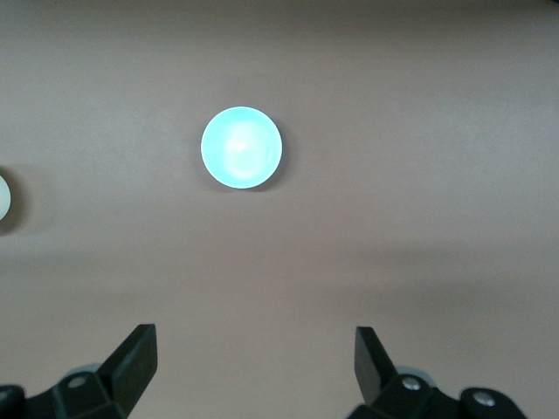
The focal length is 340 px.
Tell me how far into the scene point [127, 361] sits, measured from the camera.
A) 4.7 inches
B) 7.7 inches
Answer: A
Where along the depth axis is point [334, 250], counting from the camera?
A) 13.1 inches
B) 4.7 inches
C) 21.9 inches
D) 7.9 inches
Answer: C
Taking depth into account, what's the distance between point [468, 385] and point [127, 361]?
A) 12.6 inches
B) 24.9 inches
Answer: B
Tell me the distance between the camera and point [337, 133].
A) 43.2 inches
B) 21.3 inches
C) 10.5 inches
D) 5.2 inches
Answer: B
Is distance camera to point [468, 385] smaller than 60 inches?
A) Yes
B) No
Answer: A
